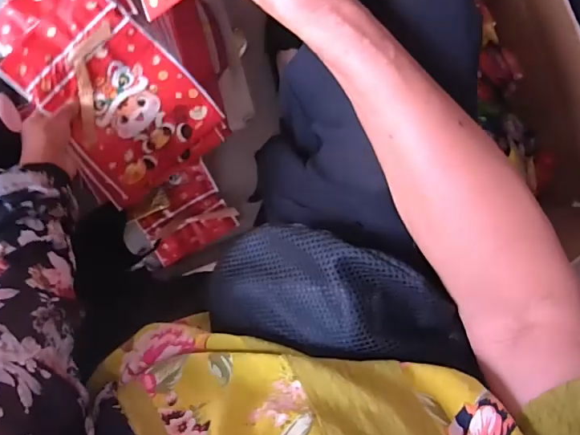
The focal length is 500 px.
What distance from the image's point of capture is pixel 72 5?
45.4cm

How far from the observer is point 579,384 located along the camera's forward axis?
0.747ft

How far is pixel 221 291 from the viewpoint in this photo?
0.38m

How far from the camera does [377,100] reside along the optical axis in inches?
10.51

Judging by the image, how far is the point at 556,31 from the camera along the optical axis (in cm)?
57.6

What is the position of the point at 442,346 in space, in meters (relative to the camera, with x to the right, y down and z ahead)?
(0.114, 0.091, 0.340)

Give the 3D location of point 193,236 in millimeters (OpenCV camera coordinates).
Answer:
(-153, 30, 773)

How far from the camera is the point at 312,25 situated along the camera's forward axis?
0.26 meters

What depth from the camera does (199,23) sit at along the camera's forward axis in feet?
1.94

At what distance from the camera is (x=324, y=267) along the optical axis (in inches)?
12.82

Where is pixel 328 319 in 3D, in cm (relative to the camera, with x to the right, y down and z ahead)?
(2.8, 6.8, 32.9)

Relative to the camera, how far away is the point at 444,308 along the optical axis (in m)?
0.32
